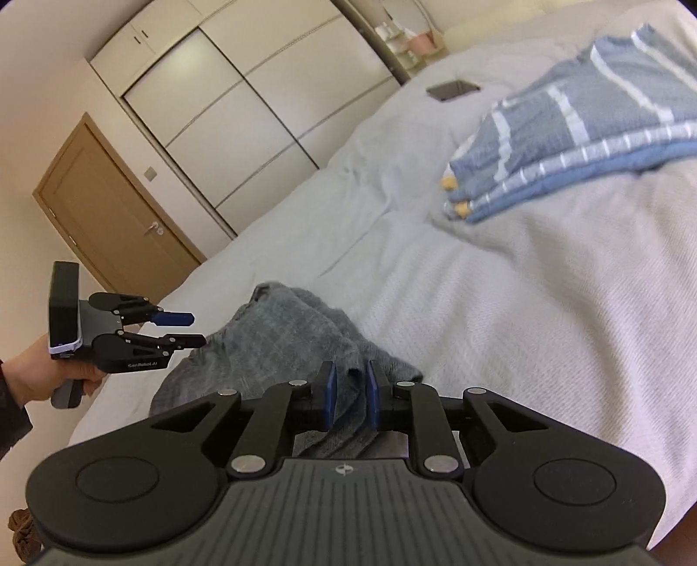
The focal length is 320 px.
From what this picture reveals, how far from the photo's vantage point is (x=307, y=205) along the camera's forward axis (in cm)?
81.2

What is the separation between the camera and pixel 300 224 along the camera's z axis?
0.705 m

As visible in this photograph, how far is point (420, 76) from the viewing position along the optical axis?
73.1 centimetres

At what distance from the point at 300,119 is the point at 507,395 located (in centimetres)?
245.5

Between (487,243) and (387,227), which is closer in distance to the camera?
(487,243)

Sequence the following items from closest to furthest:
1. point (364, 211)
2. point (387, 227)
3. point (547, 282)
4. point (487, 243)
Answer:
1. point (547, 282)
2. point (487, 243)
3. point (387, 227)
4. point (364, 211)

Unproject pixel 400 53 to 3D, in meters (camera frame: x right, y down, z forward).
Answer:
(0.365, -1.697, 1.780)

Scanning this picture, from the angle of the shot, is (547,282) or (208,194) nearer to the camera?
(547,282)

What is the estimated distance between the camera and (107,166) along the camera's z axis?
2.010 meters

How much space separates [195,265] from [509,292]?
8.833 ft

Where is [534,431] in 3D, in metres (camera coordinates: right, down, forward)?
(0.044, 0.031, 0.063)

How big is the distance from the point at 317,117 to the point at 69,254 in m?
2.511

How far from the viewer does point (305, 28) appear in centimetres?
178.2

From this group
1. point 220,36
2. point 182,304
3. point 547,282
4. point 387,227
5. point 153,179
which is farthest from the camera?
point 153,179

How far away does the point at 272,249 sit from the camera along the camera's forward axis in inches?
27.83

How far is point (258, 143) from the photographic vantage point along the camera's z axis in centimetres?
217.8

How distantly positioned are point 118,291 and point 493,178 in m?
3.162

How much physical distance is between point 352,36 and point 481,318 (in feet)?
8.446

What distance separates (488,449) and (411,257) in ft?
0.676

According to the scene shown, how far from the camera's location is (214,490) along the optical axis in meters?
0.048

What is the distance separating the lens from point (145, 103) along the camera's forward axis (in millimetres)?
1865

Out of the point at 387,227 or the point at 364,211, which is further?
the point at 364,211

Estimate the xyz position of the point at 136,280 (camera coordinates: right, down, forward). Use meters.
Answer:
(-1.863, -0.170, 2.475)
